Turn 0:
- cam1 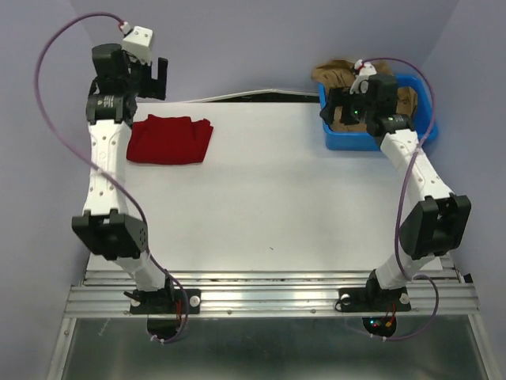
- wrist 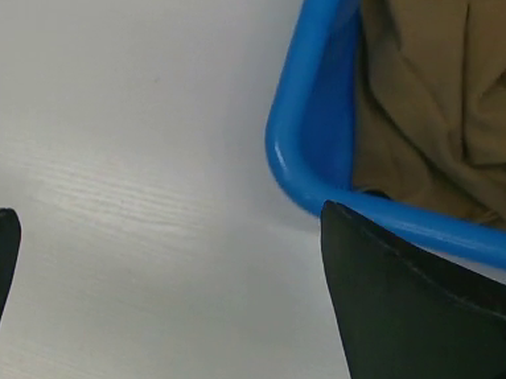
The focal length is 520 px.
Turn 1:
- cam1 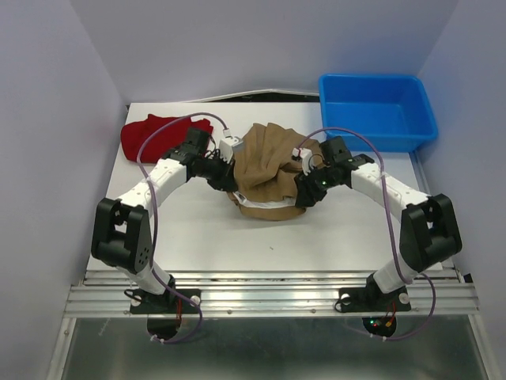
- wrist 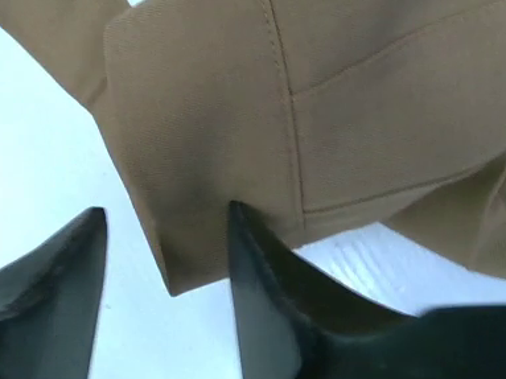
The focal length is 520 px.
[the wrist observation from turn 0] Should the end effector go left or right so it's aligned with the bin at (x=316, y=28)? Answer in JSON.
{"result": "right"}
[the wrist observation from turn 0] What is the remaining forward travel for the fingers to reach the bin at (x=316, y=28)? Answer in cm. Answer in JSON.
{"result_cm": 15.2}
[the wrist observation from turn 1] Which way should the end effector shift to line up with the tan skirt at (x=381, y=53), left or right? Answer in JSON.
{"result": "right"}
